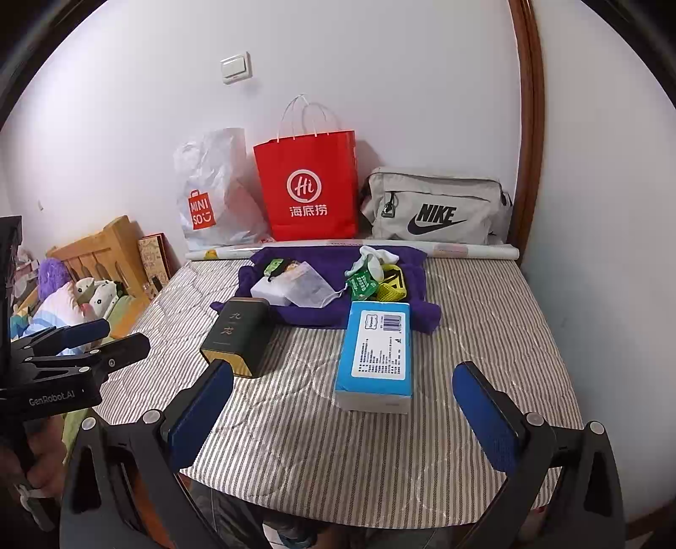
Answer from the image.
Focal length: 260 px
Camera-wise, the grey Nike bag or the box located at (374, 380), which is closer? The box.
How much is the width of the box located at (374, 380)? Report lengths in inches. 3.4 inches.
